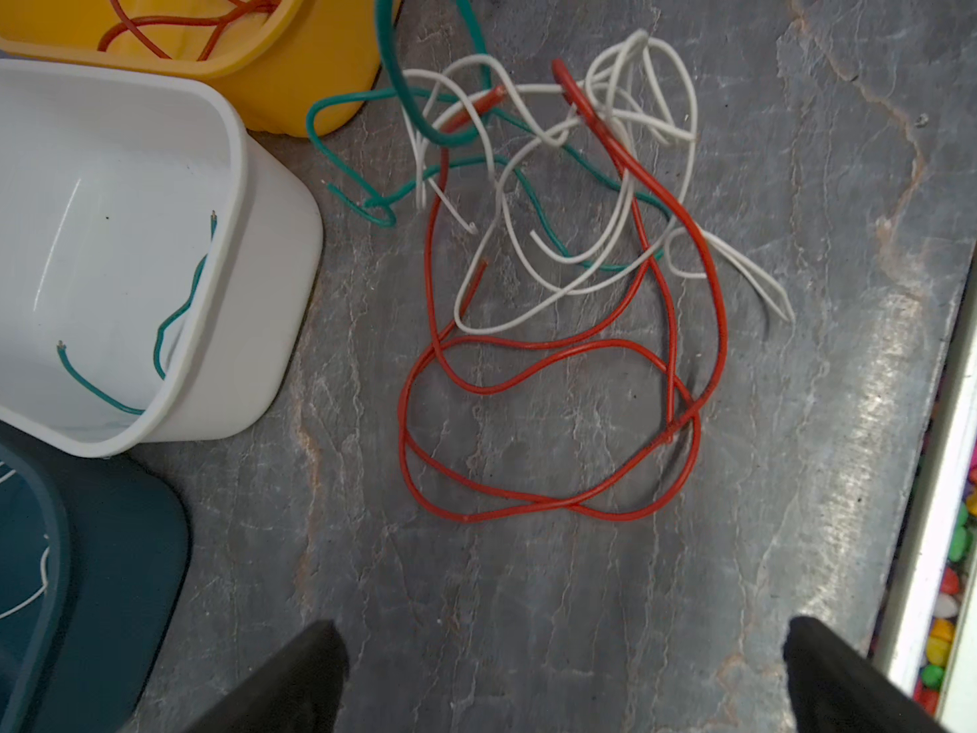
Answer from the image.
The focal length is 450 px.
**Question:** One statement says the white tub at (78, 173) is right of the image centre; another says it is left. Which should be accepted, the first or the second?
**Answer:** the second

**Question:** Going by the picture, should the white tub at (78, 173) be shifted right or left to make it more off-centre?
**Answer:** left

